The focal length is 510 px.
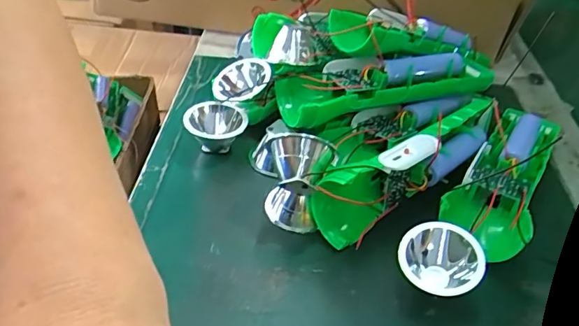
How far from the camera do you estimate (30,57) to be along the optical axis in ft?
0.613

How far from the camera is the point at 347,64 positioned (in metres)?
0.377

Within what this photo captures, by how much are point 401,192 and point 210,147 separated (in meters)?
0.138

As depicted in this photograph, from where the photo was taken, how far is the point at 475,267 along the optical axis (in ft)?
0.870

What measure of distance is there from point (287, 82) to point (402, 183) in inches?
4.32

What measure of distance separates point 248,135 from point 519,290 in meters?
0.211

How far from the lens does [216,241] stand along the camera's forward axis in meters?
0.308

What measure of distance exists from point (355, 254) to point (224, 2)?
0.297 metres

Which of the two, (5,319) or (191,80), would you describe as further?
(191,80)

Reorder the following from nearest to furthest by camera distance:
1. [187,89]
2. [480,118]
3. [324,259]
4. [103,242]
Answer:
[103,242], [324,259], [480,118], [187,89]

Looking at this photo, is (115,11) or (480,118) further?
(115,11)

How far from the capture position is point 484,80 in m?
0.381

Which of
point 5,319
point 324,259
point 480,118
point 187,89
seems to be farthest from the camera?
point 187,89

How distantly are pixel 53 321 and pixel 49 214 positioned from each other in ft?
0.101

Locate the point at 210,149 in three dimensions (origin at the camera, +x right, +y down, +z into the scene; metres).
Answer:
(-0.056, -0.010, 0.367)

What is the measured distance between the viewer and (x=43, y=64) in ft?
0.615

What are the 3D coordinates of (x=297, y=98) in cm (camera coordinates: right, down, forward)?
(0.6, -4.5, 36.4)

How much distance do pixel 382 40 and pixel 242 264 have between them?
7.22 inches

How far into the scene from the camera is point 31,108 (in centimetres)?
17.2

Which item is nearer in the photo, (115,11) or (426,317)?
(426,317)

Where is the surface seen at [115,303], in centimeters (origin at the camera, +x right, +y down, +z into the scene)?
(-4.8, 3.9, 14.2)

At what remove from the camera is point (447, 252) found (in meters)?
0.285

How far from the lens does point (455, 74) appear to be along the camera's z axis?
37.6 centimetres
